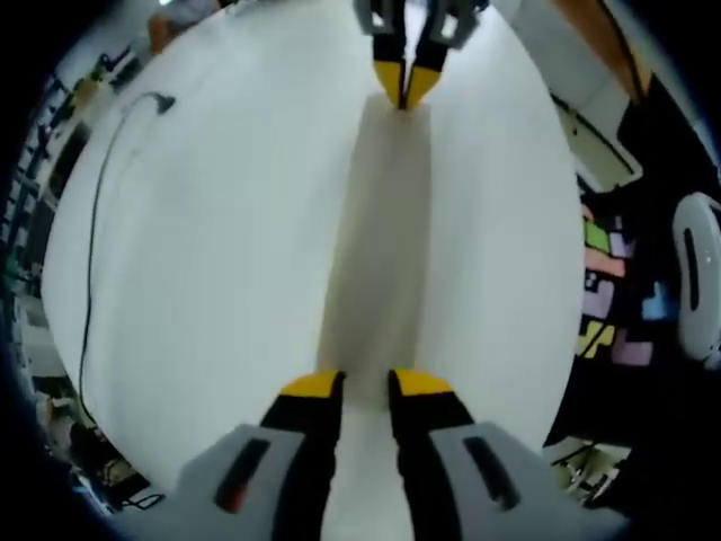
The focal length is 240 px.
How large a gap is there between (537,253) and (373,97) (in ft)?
0.713

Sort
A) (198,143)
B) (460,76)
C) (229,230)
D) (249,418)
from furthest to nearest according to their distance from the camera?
1. (460,76)
2. (198,143)
3. (229,230)
4. (249,418)

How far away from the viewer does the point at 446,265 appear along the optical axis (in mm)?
163

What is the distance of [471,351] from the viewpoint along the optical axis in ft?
0.496

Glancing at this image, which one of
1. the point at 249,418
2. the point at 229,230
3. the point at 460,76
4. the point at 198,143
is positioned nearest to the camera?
the point at 249,418

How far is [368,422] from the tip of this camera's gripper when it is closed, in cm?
6.0

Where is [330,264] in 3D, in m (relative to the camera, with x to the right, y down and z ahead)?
(-0.025, -0.002, 0.161)

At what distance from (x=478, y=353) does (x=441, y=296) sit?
5.2cm

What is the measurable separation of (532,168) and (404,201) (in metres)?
0.157

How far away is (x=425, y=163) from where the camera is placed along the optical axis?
177 millimetres

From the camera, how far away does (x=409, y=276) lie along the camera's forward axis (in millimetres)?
147

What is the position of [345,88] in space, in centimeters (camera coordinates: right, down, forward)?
(-2.4, -19.3, 20.1)

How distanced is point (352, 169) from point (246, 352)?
160 mm

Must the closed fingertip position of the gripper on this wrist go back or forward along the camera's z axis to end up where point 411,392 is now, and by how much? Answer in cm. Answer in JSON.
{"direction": "back", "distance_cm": 3.7}

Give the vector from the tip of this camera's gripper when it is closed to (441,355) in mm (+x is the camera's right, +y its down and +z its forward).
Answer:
(54, 10, 26)

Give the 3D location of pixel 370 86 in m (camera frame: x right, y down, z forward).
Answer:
(0.003, -0.197, 0.202)

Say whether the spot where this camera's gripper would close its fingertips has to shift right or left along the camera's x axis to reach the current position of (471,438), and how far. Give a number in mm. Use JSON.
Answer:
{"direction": "right", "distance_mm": 35}

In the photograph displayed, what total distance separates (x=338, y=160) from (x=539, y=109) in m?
0.304

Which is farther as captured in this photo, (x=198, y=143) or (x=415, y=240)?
(x=198, y=143)

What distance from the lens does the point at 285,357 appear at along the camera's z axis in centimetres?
14.9

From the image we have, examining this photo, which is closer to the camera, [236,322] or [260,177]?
[236,322]

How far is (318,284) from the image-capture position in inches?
6.27

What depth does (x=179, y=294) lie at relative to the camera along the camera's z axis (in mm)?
155

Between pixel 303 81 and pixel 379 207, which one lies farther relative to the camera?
pixel 303 81

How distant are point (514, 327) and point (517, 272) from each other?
4.4cm

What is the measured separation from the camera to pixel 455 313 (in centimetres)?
15.6

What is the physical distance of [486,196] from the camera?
17.5 cm
